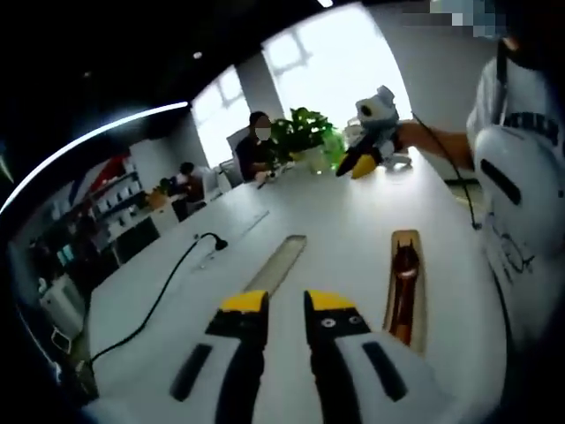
[request] Who's closer to the camera, the spot at pixel [384, 224] or the spot at pixel [400, 103]?
[reply] The spot at pixel [384, 224] is closer.
[request] From the camera's point of view, is the spot at pixel [283, 56] more than 5 m away?
[reply] No
[request] How far are the spot at pixel [283, 56] and the spot at pixel [327, 108] from each other? Report lengths in metres.
[reply] They're about 1.11 m apart.
[request] Can you tell if the spot at pixel [198, 124] is closer to the camera than the spot at pixel [410, 265]?
[reply] No
